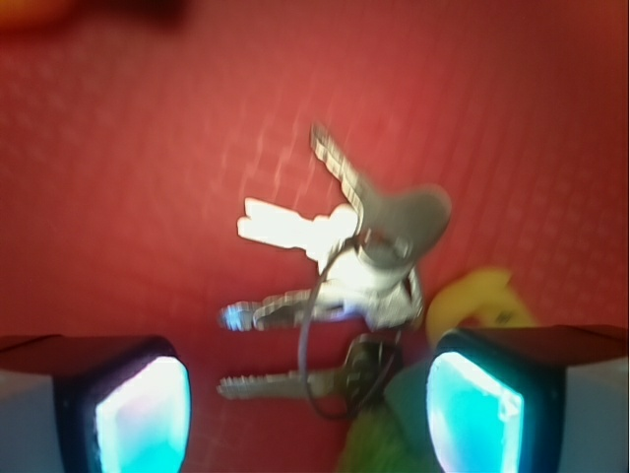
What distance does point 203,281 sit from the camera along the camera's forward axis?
0.10m

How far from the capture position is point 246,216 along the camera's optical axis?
0.11m

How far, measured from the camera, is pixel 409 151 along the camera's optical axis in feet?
0.37

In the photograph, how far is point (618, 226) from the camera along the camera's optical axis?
125 millimetres

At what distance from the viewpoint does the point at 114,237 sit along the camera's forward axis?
0.10 m

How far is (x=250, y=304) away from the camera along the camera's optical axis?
4.26 inches

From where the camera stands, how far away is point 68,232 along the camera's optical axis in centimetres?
10.0

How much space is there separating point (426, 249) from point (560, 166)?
2.62 inches

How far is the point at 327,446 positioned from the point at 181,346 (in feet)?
0.20

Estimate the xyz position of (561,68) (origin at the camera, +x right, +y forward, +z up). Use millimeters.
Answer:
(107, 119, 70)

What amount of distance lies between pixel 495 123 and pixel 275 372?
12.0 cm

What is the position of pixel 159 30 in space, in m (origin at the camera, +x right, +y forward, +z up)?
(-0.046, 0.101, 0.069)

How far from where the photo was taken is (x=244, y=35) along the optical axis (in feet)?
0.34

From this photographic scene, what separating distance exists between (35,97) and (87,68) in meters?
0.02

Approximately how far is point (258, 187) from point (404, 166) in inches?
2.00

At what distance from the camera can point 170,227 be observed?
0.10 m

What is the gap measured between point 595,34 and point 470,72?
7.4 centimetres

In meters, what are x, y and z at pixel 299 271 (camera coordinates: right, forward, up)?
(0.000, 0.110, -0.010)
